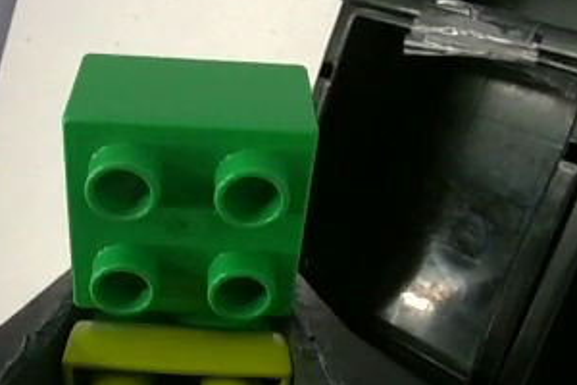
### If the green brick at (193, 181) were nudged toward the picture's centre line, which way would it travel, left or right?
[A] left
[B] right
B

### Pulling the green brick at (193, 181) to centre it in the picture: is the trailing edge its left or right side?
[A] right
[B] left
B

